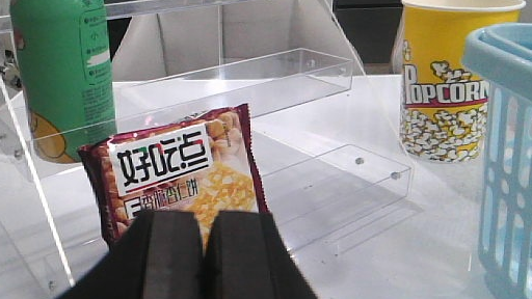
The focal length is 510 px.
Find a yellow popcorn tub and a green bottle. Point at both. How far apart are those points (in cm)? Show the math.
Yellow popcorn tub: pixel (445, 97), depth: about 55.5 cm
Green bottle: pixel (58, 14), depth: about 34.1 cm
Offset across the image: about 35.9 cm
Depth offset = 55.5 - 34.1 = 21.4 cm
Straight-line distance = sqrt(offset across the image^2 + depth offset^2) = sqrt(35.9^2 + 21.4^2) = 41.8 cm
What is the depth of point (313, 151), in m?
0.632
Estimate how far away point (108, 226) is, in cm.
35.2
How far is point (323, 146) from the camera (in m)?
0.645
